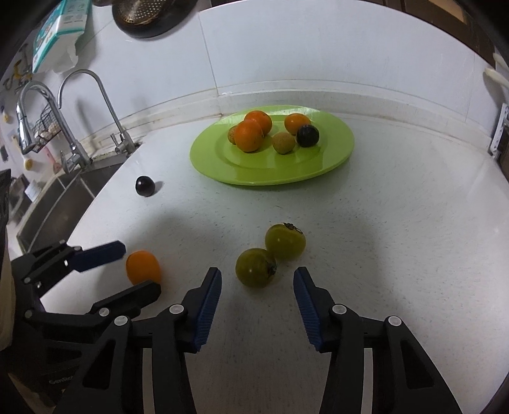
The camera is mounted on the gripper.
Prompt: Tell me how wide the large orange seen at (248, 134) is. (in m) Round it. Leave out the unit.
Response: 0.04

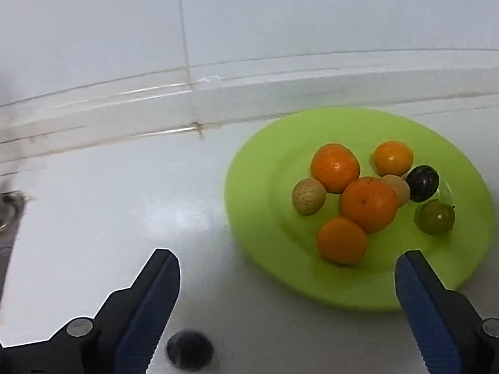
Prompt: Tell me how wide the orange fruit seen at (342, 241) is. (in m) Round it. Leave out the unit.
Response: 0.03

